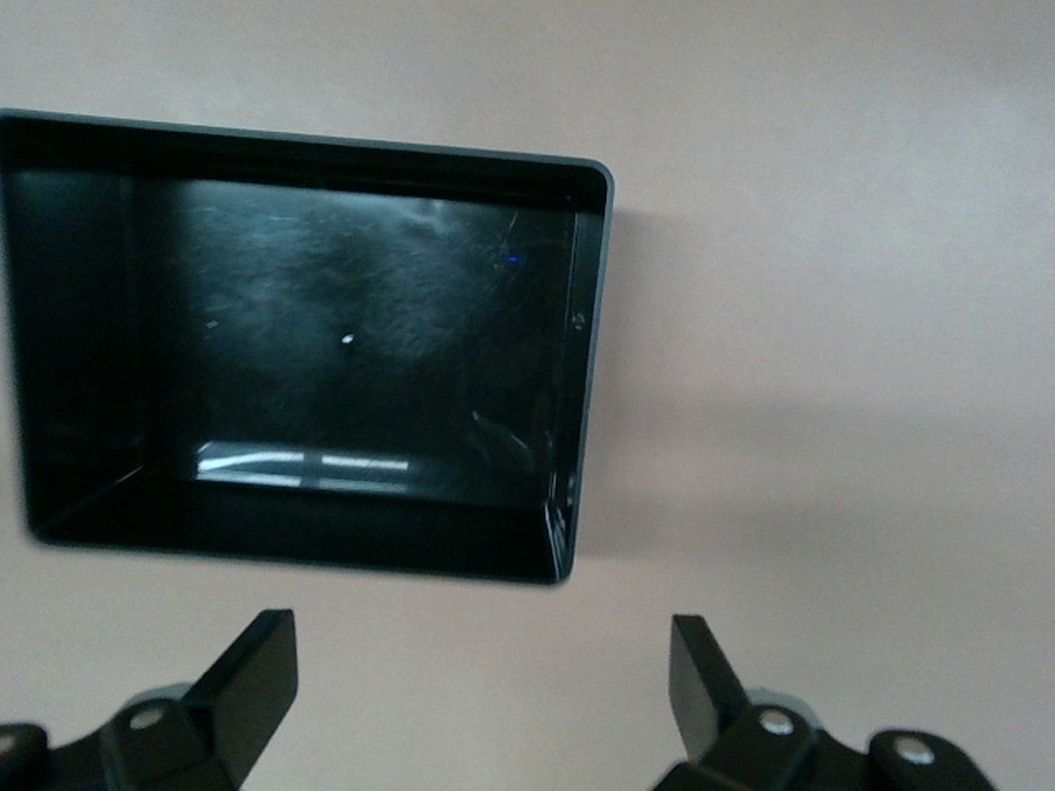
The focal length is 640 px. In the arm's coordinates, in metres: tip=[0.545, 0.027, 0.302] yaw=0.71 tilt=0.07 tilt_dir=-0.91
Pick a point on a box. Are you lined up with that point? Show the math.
Box: at (309, 350)
Going straight down, the gripper lands at: (513, 401)
Offset right in the image ≈ -0.145 m
Offset up in the image ≈ 0.038 m
Image right, in the arm's axes = (cos(yaw), sin(yaw)) = (cos(0.71), sin(0.71)) = (0.758, 0.652)
Image up, in the arm's axes = (-sin(yaw), cos(yaw)) = (-0.652, 0.758)
Move = offset right * image right + offset up * image up = -0.145 * (0.758, 0.652) + 0.038 * (-0.652, 0.758) = (-0.135, -0.066) m
Target = tip + move = (0.545, 0.027) + (-0.135, -0.066) = (0.410, -0.039) m
Distance to move = sqrt((-0.135)^2 + (-0.066)^2) = 0.150 m
Lined up (within 0.02 m)? 0.150 >= 0.02, so no
